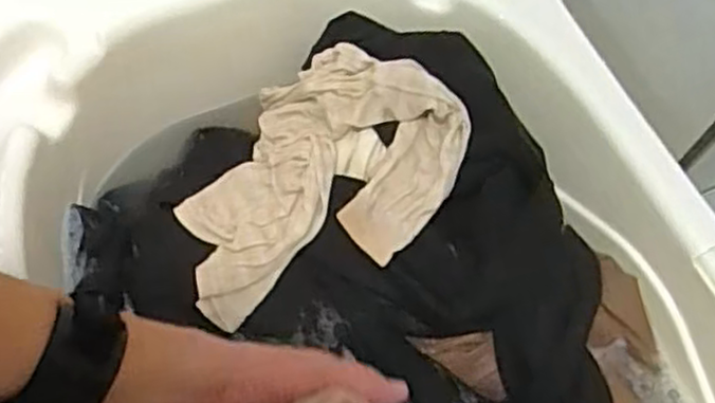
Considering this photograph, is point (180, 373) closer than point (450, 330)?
Yes

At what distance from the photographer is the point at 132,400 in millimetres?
388

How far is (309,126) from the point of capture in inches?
25.10

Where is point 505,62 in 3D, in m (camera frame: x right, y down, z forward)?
(0.129, -0.122, 0.685)

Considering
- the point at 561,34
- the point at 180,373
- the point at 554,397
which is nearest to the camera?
the point at 180,373

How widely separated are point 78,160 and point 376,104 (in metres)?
0.245

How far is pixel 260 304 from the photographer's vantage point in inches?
23.62

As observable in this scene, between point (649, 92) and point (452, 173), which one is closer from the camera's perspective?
point (452, 173)

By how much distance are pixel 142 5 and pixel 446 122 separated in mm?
261

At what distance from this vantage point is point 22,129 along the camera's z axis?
0.567 metres

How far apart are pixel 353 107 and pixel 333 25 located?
0.099 metres

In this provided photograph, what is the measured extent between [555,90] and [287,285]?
0.926ft

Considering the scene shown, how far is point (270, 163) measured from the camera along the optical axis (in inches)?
25.27

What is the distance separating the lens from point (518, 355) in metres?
0.593

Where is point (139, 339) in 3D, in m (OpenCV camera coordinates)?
(-0.113, 0.071, 0.397)

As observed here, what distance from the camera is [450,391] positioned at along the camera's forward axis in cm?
60.5

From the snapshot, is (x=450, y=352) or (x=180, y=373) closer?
(x=180, y=373)

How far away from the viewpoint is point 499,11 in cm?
67.1

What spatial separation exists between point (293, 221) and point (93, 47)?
20.8cm

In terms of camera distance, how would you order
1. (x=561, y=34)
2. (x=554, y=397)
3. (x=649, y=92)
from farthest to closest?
(x=649, y=92) → (x=561, y=34) → (x=554, y=397)

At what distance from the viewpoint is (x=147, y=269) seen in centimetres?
60.4

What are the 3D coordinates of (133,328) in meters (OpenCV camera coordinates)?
(-0.117, 0.066, 0.400)

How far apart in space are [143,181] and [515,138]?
0.328 m
